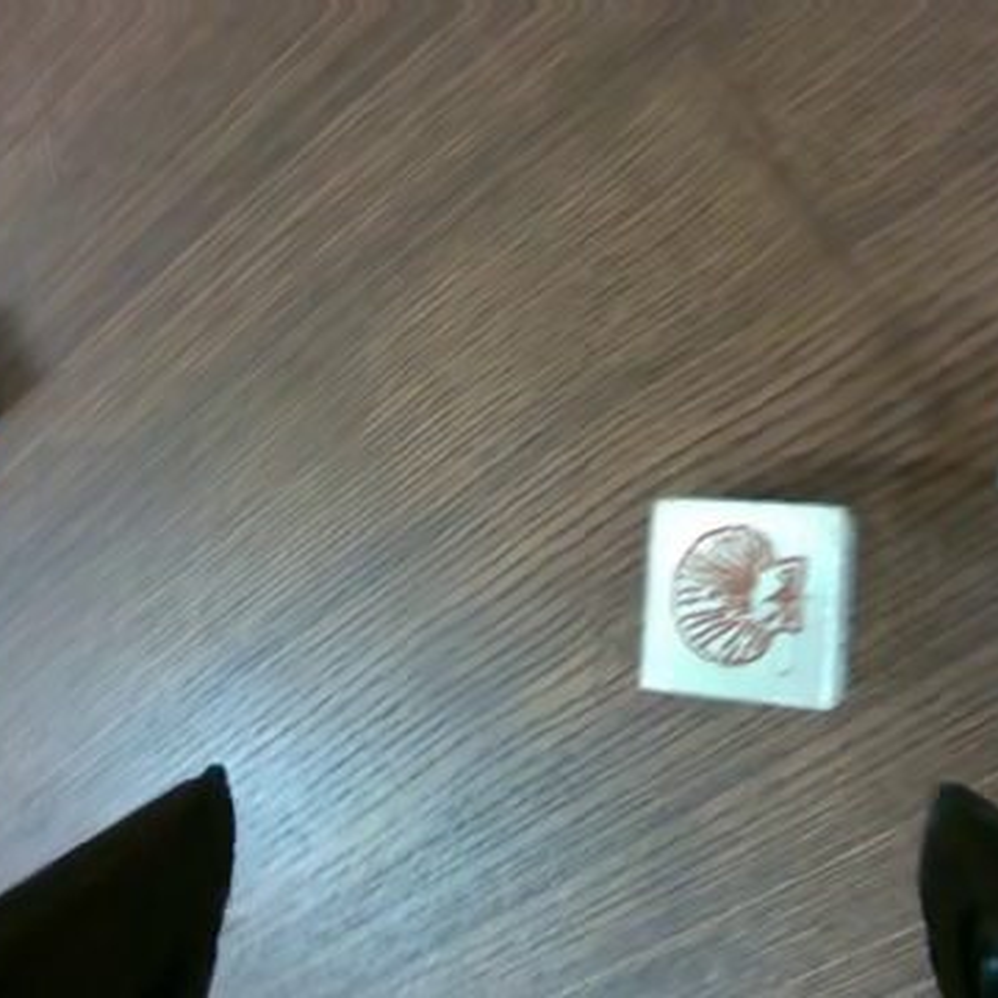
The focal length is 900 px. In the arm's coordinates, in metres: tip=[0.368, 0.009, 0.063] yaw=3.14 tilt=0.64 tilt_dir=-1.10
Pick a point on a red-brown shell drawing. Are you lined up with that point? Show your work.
Red-brown shell drawing: pixel (747, 602)
Where the gripper would land if lowered straight down: (707, 739)
Offset right in the picture ≈ 0.012 m
Offset up in the picture ≈ 0.024 m
Picture right, in the arm's axes = (cos(yaw), sin(yaw)) = (cos(3.14), sin(3.14)) = (-1.000, 0.002)
Picture up, in the arm's axes = (-sin(yaw), cos(yaw)) = (-0.002, -1.000)
Move = offset right * picture right + offset up * picture up = 0.012 * (-1.000, 0.002) + 0.024 * (-0.002, -1.000) = (-0.012, -0.024) m
Target = tip + move = (0.368, 0.009) + (-0.012, -0.024) = (0.356, -0.015) m
Distance to move = sqrt((-0.012)^2 + (-0.024)^2) = 0.027 m
Lined up (within 0.02 m)? 0.027 >= 0.02, so no
